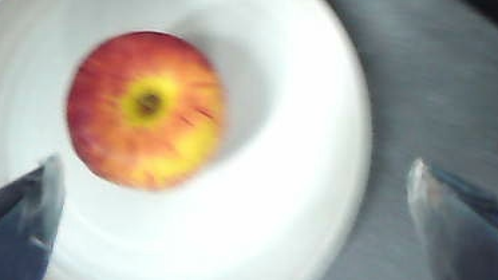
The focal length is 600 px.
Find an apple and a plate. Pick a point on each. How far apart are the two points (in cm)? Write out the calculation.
Apple: at (143, 109), depth ≈ 24.0 cm
Plate: at (158, 273), depth ≈ 28.8 cm
Gap in the image plane ≈ 8.2 cm
Depth gap = 28.8 - 24.0 = 4.8 cm
Distance = √(gap in the image plane² + depth gap²) = √(8.2² + 4.8²) = 9.5 cm
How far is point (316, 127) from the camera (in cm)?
29.3
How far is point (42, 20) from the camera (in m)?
0.306
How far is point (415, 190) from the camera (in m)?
0.131
